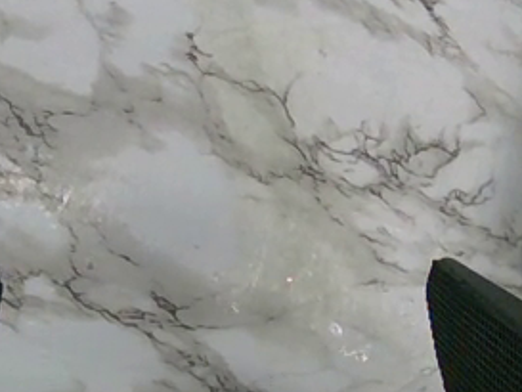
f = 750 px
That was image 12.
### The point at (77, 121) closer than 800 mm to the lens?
yes

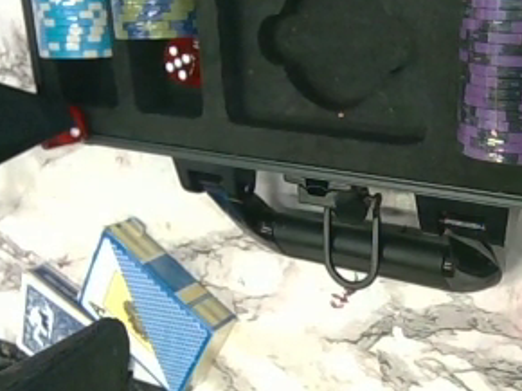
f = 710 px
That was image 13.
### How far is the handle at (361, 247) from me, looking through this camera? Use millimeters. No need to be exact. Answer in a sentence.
It's 313 mm away.

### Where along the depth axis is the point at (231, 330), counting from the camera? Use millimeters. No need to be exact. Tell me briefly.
Looks like 412 mm.

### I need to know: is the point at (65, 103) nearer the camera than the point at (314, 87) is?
no

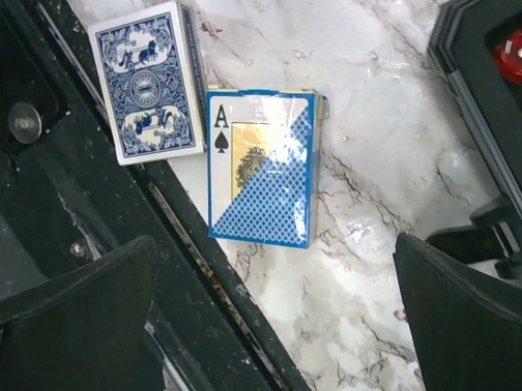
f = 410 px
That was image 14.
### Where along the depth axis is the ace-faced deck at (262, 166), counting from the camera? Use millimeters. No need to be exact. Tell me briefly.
About 237 mm from the camera.

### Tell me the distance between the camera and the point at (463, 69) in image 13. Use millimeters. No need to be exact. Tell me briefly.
Roughly 222 mm.

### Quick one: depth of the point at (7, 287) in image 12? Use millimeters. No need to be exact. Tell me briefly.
Depth: 305 mm.

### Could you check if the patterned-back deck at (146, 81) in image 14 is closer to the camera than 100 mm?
no

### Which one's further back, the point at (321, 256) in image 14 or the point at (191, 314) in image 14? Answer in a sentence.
I think the point at (191, 314) in image 14.

